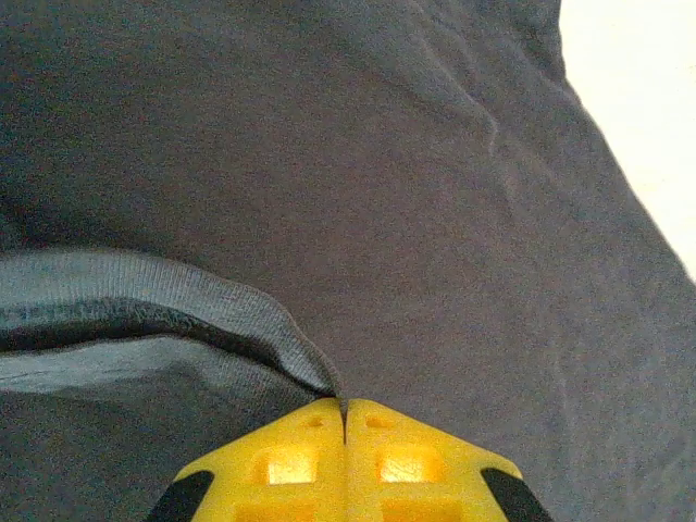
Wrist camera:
What distance is the point at [659, 393] from the camera at? (in cm) No need to be exact. Write numbers in words.

Thirty-one centimetres

What distance is the point at [479, 344] from the camera at? (in cm) No need to be exact. Write numbers in words.

Twenty-two centimetres

What distance is the point at [364, 252] from the camera at? (in cm) No need to be exact. Write numbers in words.

Eighteen centimetres

What distance is the point at [681, 377] from the camera at? (in cm) No need to be exact. Write numbers in words.

Thirty-two centimetres

What distance is the point at [375, 19] from the camera at? (in cm) No need to be exact. Write numbers in words.

Seventeen centimetres

What distance is the point at [51, 103] from the camera at? (in cm) No need to be exact. Write numbers in words.

Thirteen centimetres

Tell me the distance between the point at [364, 252] and the point at [681, 377]. (in cm) No need to be exact. Write numbers in words.

Thirty centimetres

